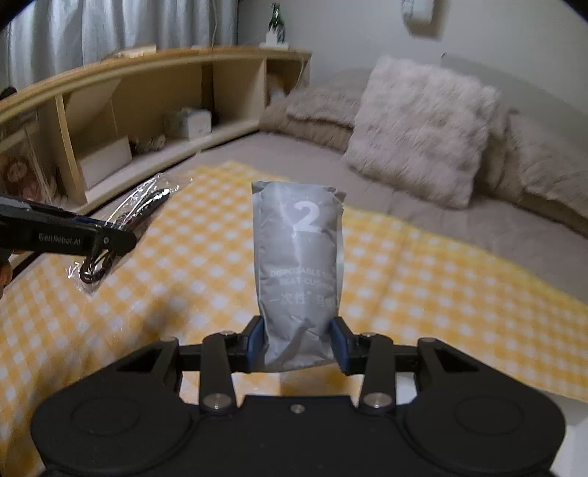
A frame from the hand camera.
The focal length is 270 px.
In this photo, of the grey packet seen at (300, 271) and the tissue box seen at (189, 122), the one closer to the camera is the grey packet.
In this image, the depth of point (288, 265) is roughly 141 mm.
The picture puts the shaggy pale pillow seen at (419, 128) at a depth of 560 mm.
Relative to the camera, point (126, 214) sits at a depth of 199 mm.
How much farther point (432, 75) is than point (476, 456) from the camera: 500 mm.
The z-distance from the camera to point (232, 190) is 562 mm.
